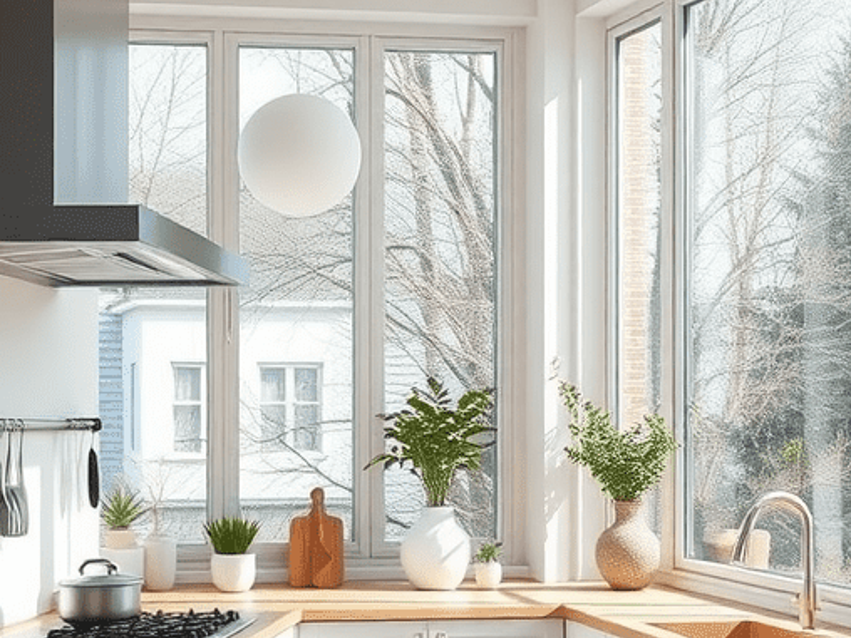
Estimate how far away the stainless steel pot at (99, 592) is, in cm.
385.9
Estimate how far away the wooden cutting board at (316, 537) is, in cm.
509.8
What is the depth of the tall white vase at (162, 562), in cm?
498.4
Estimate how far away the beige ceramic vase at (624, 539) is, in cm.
482.4
